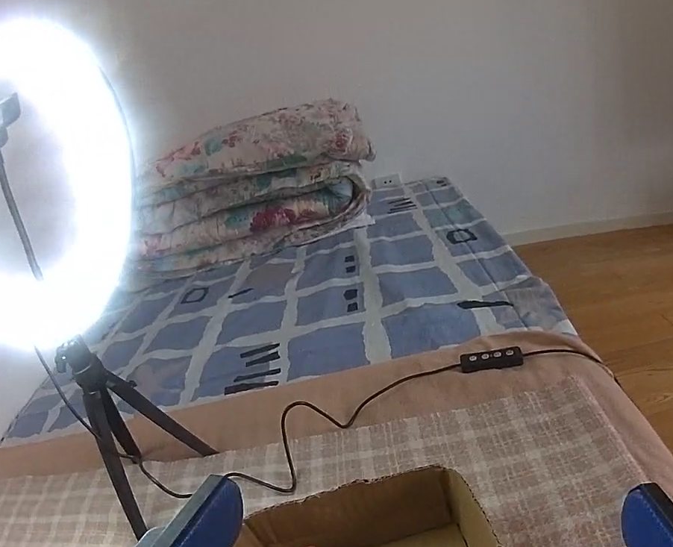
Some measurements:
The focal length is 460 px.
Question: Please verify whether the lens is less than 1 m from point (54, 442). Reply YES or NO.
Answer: YES

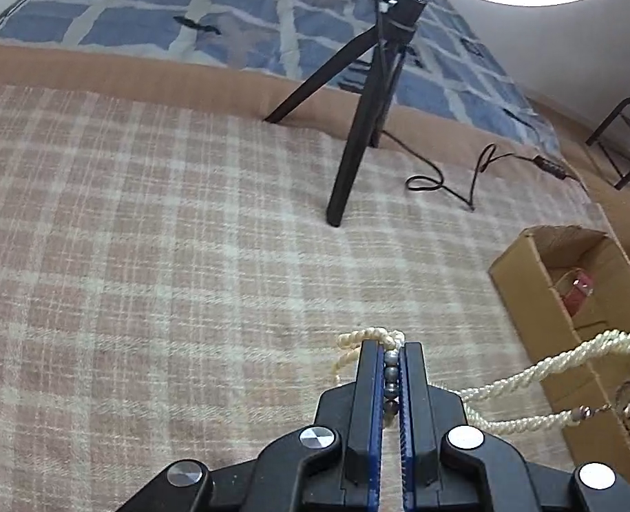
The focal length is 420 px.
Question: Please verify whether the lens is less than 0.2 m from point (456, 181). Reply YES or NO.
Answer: NO

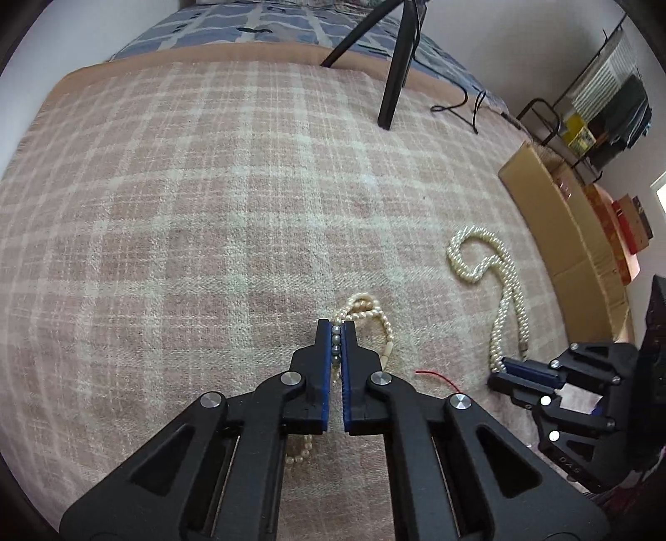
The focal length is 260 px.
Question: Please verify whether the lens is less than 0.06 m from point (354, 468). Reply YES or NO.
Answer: NO

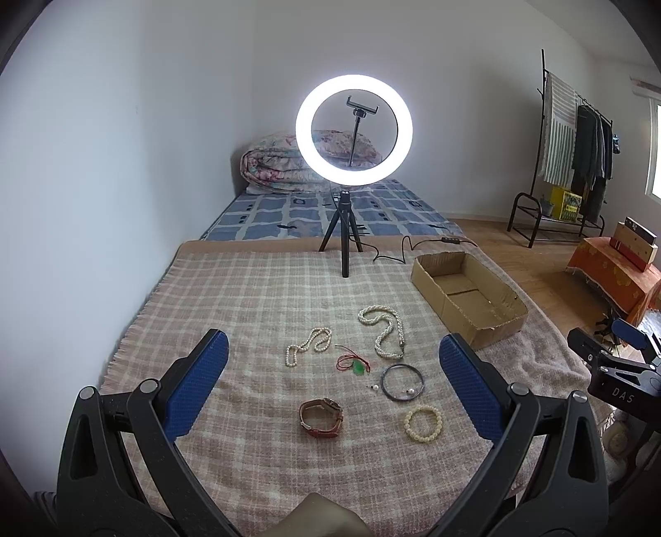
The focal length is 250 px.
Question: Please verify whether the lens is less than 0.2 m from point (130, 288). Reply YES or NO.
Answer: NO

